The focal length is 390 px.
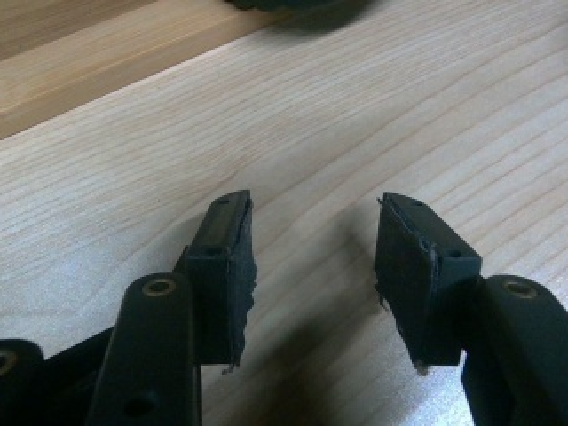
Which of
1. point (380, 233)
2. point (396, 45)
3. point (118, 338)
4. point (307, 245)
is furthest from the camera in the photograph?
point (396, 45)

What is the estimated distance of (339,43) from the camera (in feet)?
0.469

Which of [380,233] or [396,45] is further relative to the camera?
[396,45]

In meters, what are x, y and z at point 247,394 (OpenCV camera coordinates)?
(-0.009, 0.046, 0.098)

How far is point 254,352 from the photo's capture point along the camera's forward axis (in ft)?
0.333

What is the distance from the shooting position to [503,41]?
146 mm

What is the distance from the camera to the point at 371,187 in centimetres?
12.1

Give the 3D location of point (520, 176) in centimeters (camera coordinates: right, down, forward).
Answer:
(7.6, -1.2, 12.4)

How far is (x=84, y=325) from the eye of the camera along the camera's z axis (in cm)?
10.3

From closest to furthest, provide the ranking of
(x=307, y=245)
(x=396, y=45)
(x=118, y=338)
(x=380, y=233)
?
(x=118, y=338), (x=380, y=233), (x=307, y=245), (x=396, y=45)

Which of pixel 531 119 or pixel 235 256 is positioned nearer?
pixel 235 256

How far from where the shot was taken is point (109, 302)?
0.105 m

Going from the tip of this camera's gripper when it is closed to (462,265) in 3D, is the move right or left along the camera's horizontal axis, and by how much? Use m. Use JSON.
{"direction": "right", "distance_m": 0.023}

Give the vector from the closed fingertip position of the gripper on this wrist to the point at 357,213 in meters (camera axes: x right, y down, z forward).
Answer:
(0.014, -0.007, 0.004)

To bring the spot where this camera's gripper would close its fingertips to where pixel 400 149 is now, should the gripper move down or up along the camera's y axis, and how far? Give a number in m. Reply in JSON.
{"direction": "up", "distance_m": 0.028}

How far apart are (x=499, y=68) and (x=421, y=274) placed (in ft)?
0.353

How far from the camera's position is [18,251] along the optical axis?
4.32 inches

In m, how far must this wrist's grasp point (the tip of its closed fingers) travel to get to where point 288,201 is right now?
0.014

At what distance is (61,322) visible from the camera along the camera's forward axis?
10.3cm

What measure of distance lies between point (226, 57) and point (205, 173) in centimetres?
4.7

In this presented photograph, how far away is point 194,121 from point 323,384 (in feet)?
0.294

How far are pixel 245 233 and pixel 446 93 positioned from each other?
94 mm

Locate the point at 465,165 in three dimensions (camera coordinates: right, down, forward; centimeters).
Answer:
(5.9, -1.5, 12.5)

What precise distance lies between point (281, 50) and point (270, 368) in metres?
0.108

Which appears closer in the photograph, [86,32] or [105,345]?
[105,345]

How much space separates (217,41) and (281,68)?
0.025 metres

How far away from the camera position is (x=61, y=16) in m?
0.136
